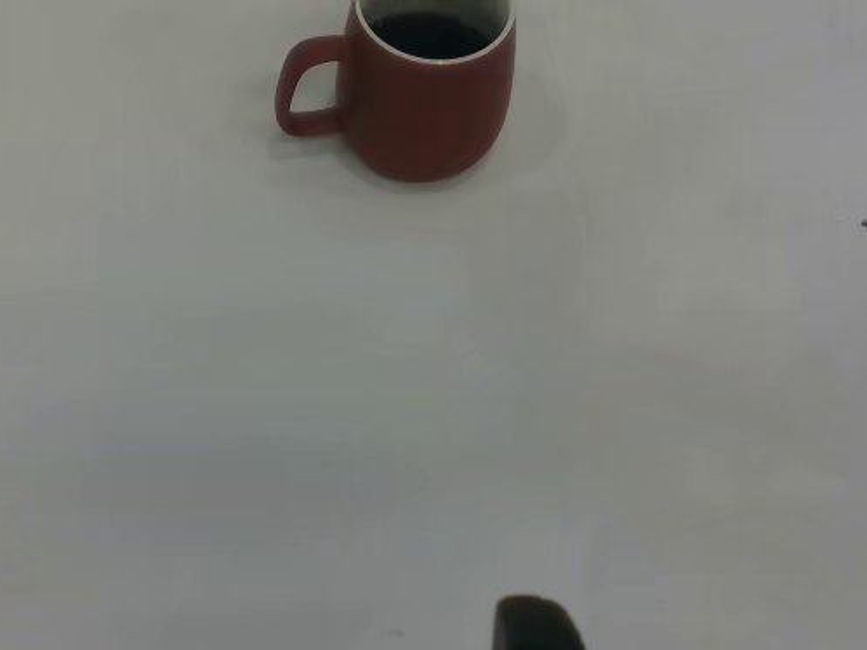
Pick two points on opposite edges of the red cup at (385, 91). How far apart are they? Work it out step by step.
Actual size ≈ 12.3 cm
Edges: (277, 91), (509, 91)
Size in pixels = 509 − 277 = 232 px
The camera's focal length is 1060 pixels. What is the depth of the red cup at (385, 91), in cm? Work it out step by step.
Depth = focal length × actual size ÷ size in pixels = 1060 × 12.3 ÷ 232 = 56.2 cm
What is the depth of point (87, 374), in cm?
54.4
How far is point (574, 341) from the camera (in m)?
0.554
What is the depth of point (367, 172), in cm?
59.9
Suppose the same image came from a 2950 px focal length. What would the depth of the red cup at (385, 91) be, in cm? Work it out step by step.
Depth = focal length × actual size ÷ size in pixels = 2950 × 12.3 ÷ 232 = 156.4 cm
